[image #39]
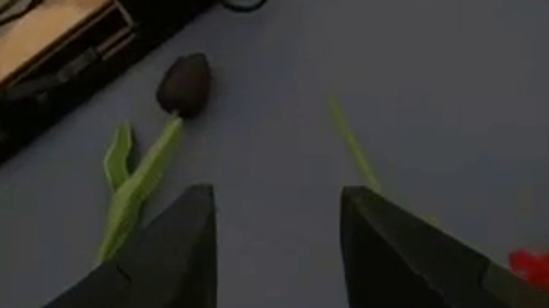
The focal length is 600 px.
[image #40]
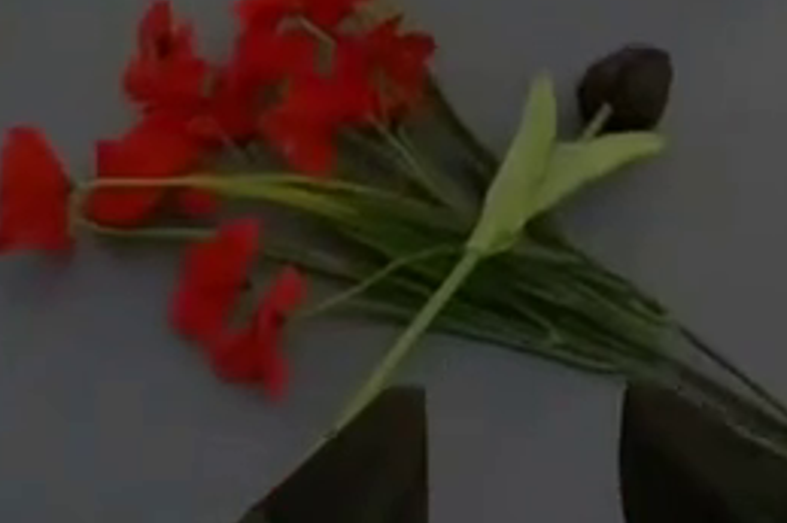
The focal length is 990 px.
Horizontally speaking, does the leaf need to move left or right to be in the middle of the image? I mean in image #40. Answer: left
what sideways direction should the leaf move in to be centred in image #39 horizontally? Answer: right
